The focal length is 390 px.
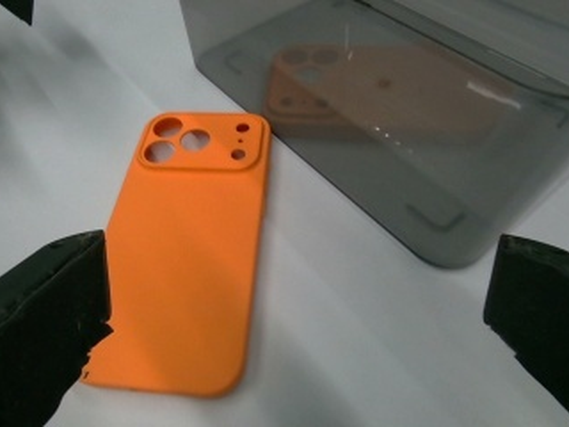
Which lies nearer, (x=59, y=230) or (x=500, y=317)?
(x=500, y=317)

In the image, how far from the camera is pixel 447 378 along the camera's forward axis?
156 millimetres

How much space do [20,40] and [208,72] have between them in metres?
0.175

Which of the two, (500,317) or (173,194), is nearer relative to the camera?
(500,317)

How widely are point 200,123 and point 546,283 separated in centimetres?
18.5

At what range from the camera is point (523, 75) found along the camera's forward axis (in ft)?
0.832

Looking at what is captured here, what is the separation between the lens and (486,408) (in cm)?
15.0

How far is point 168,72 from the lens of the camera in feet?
0.878

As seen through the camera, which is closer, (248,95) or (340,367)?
(340,367)

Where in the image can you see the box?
[450, 107]

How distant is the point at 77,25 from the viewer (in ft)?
1.006

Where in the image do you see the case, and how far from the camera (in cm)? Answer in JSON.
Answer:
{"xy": [187, 258], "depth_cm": 17.3}

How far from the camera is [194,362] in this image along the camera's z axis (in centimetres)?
14.8

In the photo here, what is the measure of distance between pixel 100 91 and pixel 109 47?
53mm

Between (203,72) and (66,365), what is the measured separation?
0.231 m

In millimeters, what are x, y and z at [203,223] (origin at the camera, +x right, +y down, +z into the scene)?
(-39, 5, 183)

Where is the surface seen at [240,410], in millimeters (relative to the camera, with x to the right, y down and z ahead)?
(-17, 77, 149)

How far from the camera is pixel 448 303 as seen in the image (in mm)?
173

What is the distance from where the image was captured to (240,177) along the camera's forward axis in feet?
0.647
